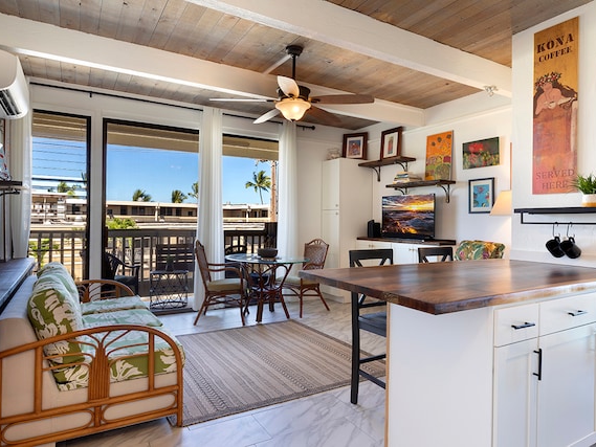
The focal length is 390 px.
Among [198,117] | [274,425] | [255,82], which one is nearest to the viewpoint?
[274,425]

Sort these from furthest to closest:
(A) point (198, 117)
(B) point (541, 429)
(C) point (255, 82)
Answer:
(A) point (198, 117)
(C) point (255, 82)
(B) point (541, 429)

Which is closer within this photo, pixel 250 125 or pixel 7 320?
pixel 7 320

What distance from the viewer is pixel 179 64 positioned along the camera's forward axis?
3.64 m

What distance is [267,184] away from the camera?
6.23 meters

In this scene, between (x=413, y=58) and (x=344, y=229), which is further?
(x=344, y=229)

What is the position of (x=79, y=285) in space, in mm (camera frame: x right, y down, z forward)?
(-2066, 584, 3758)

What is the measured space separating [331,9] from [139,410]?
9.37 ft

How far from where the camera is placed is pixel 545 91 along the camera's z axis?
284 centimetres

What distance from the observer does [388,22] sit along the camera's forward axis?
3008 mm

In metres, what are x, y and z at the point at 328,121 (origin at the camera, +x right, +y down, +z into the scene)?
(0.32, -1.06, 4.07)

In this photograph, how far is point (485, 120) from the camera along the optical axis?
4.55 m

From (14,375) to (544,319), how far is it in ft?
8.20

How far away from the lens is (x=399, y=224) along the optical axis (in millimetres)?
5415

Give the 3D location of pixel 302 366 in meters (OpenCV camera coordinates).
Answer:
(0.04, 1.17, 3.20)

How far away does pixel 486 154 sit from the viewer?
4.52 meters

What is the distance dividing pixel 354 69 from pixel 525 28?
5.03 feet

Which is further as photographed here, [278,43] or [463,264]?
[278,43]

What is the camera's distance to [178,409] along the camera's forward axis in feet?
7.56

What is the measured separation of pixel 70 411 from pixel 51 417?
0.08 metres

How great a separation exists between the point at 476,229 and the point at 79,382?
4.23 meters

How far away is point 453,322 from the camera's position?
1614 mm

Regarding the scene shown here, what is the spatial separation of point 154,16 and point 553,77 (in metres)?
2.98
